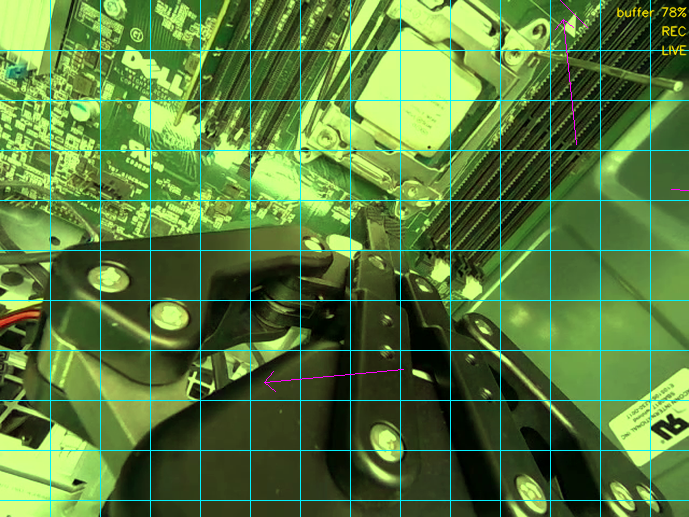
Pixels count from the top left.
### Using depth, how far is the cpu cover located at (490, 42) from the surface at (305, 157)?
0.090 meters

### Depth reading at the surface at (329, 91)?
0.181 meters

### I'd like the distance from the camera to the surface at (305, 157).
0.198 meters

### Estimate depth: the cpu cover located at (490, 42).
0.167 meters

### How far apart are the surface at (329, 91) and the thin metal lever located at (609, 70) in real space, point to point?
0.103 meters

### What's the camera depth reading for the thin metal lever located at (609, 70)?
0.132 meters

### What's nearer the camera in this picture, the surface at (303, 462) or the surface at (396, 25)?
the surface at (303, 462)

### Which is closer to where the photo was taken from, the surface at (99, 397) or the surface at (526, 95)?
the surface at (99, 397)

